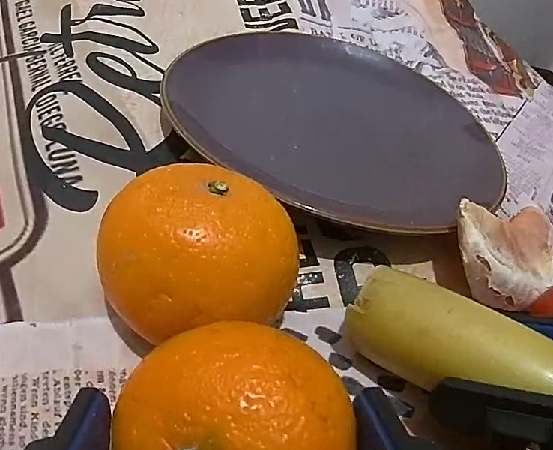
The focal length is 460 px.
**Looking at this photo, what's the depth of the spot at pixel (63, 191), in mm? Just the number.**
186

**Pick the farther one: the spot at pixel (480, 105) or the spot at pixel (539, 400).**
spot at pixel (480, 105)

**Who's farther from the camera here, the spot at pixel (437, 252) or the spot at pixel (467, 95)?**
spot at pixel (467, 95)

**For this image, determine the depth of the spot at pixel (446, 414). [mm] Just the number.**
127

